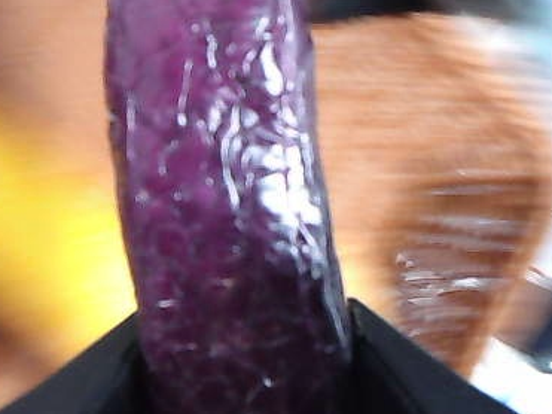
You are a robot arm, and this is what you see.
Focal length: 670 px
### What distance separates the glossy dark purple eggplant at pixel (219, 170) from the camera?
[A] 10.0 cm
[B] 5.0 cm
[A] 10.0 cm

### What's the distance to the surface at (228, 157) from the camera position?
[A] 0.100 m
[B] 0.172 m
[A] 0.100 m

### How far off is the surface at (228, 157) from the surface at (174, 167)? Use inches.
0.3 in

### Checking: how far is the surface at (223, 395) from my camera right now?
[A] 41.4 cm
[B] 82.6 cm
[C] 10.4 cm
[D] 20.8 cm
[C] 10.4 cm

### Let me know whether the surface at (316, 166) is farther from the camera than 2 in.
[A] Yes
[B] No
[A] Yes

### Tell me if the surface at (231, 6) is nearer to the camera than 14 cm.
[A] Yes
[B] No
[A] Yes

